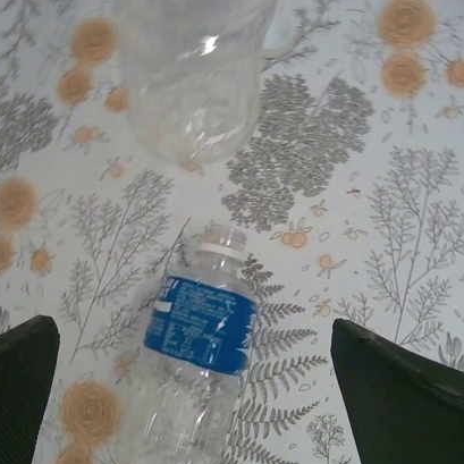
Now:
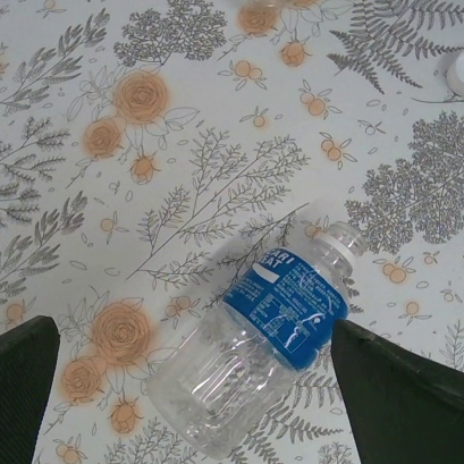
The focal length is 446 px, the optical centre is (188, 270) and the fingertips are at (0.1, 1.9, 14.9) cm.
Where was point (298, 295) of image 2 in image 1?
[194, 311]
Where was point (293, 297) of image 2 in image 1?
[190, 316]
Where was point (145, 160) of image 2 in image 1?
[39, 253]
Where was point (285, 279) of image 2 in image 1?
[177, 303]
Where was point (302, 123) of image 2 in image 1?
[152, 152]
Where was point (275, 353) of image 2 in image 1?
[203, 371]
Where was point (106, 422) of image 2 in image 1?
out of view
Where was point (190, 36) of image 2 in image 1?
[27, 132]
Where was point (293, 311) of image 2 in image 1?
[196, 328]
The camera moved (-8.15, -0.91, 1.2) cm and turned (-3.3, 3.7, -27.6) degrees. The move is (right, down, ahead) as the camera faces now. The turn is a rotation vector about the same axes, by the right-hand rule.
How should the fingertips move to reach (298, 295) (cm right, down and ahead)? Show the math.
Same point in image 1: (194, 311)
Lens distortion: small
Without the rotation = (194, 311) rotated by (3.3, -3.7, 27.6) degrees = (153, 278)
Shift in x = 153 - 298 = -145 px
Pixels from centre = 153 - 188 = -35 px
Depth = (focal length * move right - pixels from centre * move ahead) / shift = (446 * (-8.15) - (-35) * 1.2) / (-145) = (-3634.9 - (-42)) / (-145) = -3592.9 / (-145) = 24.8 cm
Right of the camera = (x - centre x) * depth / focal length = (298 - 188) * 24.8 / 446 = 6.1 cm
Down from the camera = (y - centre y) * depth / focal length = (295 - 270) * 24.8 / 446 = 1.4 cm
From the fingertips = (right, down, depth) - fingertips = (6.1, 1.4, 24.8) - (0.1, 1.9, 14.9) = (6.0, -0.5, 9.9) cm
Between the fingers? no
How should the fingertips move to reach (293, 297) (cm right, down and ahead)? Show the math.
Same point in image 1: (190, 316)
Lens distortion: small
Without the rotation = (190, 316) rotated by (3.3, -3.7, 27.6) degrees = (147, 280)
Shift in x = 147 - 293 = -146 px
Pixels from centre = 147 - 188 = -41 px
Depth = (focal length * move right - pixels from centre * move ahead) / shift = (446 * (-8.15) - (-41) * 1.2) / (-146) = (-3634.9 - (-49.2)) / (-146) = -3585.7 / (-146) = 24.6 cm
Right of the camera = (x - centre x) * depth / focal length = (293 - 188) * 24.6 / 446 = 5.8 cm
Down from the camera = (y - centre y) * depth / focal length = (297 - 270) * 24.6 / 446 = 1.5 cm
From the fingertips = (right, down, depth) - fingertips = (5.8, 1.5, 24.6) - (0.1, 1.9, 14.9) = (5.7, -0.4, 9.7) cm
Between the fingers? no
